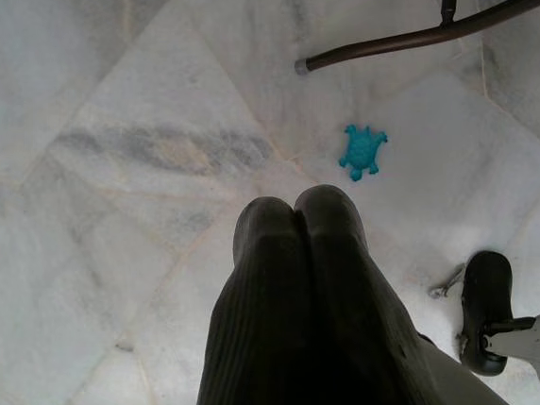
Prompt: What distance is the spot at <81, 127> from the camera at?
Response: 0.686 m

Prompt: Give me the range from the camera to the spot at <258, 138>.
Response: 0.661 m

Prompt: What's the distance from my viewpoint to the spot at <297, 120>?
Response: 0.656 m

Prompt: Quick one: depth of the spot at <493, 57>?
Response: 0.641 m

